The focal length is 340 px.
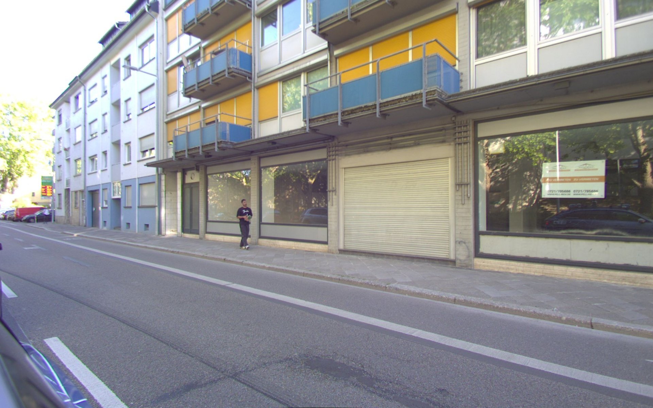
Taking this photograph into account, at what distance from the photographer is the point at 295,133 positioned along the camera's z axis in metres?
10.3

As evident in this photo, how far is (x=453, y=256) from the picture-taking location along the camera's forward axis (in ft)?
26.7

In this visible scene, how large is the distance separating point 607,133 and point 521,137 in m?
1.67

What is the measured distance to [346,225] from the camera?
1030 cm

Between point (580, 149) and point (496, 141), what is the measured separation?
20.0ft

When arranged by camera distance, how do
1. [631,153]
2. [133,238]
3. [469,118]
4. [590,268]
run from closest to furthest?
[590,268], [469,118], [631,153], [133,238]

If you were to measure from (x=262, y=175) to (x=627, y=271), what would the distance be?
35.3 feet

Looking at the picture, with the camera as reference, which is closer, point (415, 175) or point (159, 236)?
point (415, 175)

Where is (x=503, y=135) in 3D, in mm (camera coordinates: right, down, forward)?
(3999, -1446, 7467)

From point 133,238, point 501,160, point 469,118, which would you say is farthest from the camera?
point 133,238

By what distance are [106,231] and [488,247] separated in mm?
26229

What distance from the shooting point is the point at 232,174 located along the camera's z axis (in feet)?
50.9

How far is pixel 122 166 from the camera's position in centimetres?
2284

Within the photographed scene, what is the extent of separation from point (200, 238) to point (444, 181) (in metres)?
11.7

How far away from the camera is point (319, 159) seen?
435 inches

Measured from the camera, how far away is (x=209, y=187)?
15918mm

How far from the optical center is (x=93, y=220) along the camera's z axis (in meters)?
28.4

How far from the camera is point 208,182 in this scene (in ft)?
52.3

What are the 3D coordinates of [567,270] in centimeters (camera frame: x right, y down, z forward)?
(485, 130, 667)

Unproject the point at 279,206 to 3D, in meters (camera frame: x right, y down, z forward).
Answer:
(-2.36, 0.23, 19.22)

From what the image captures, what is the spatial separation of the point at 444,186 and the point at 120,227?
24667mm

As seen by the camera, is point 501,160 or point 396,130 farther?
point 501,160

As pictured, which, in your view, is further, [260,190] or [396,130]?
[260,190]
